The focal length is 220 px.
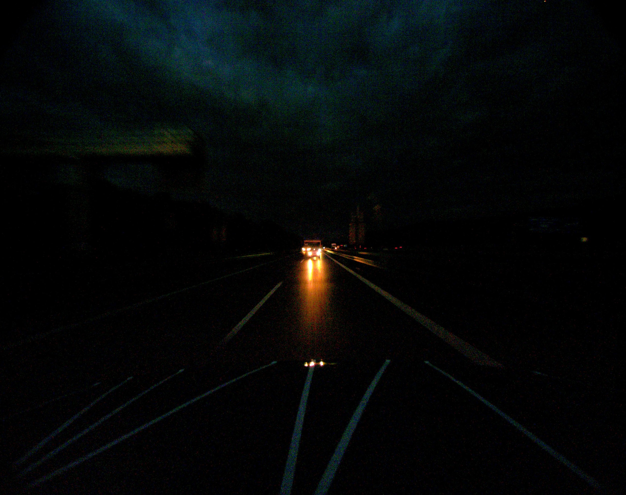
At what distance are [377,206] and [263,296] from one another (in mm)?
9350

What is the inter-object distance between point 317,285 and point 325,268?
738 centimetres

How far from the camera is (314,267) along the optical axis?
17966 mm

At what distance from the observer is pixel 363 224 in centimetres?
2488

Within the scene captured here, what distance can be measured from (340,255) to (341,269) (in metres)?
11.5

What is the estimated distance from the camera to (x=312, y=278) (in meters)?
11.5

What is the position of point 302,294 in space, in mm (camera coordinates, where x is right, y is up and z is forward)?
(-415, -1585, 7762)

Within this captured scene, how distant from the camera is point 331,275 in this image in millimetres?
12506

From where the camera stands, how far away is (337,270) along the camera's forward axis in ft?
49.1

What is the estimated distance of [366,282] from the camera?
9875mm

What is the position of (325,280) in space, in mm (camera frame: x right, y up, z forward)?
(539, -1490, 10756)

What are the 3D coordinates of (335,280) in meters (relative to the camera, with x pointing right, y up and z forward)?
(1.03, -1.50, 10.63)

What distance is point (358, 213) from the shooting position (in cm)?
2447

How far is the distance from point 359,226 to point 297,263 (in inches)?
325

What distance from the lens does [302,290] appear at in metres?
8.47

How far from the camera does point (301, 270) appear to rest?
16048 millimetres

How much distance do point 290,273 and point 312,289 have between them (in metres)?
5.79

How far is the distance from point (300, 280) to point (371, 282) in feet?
11.3
